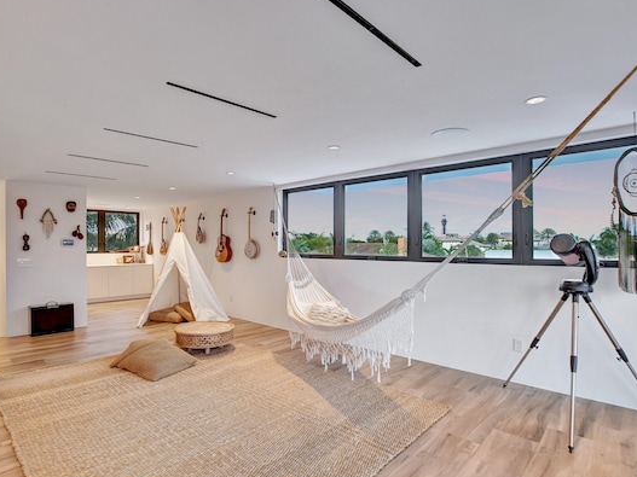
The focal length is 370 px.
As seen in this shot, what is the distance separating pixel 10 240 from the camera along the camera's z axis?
184 inches

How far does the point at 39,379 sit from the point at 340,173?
12.5ft

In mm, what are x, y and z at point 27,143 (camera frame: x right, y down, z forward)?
(-2500, -818, 2978)

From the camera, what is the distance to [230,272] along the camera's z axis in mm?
6212

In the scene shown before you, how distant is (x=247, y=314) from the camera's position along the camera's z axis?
5.92 metres

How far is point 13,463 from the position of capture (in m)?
1.97

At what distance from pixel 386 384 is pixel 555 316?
152cm

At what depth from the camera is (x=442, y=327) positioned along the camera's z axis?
383 cm

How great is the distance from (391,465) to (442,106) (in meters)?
2.20

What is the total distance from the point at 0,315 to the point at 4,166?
2549 mm

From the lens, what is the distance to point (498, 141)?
3.33 m

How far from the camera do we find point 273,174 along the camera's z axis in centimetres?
458

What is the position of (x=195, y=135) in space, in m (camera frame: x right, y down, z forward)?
(-1.01, -0.83, 2.91)

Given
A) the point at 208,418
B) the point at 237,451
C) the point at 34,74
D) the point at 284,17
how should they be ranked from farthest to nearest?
the point at 208,418, the point at 237,451, the point at 34,74, the point at 284,17

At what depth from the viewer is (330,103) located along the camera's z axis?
233 centimetres

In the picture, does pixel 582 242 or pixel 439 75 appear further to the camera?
pixel 582 242

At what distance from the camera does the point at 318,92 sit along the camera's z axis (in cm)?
216

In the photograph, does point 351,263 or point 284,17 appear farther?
point 351,263

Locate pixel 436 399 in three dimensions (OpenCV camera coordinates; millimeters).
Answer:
(940, 1290, 3002)

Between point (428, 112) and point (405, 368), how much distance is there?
96.8 inches

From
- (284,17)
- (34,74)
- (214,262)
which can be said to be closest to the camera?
(284,17)

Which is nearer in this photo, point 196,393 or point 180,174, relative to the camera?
point 196,393

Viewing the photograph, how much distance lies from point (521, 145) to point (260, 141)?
7.65 feet
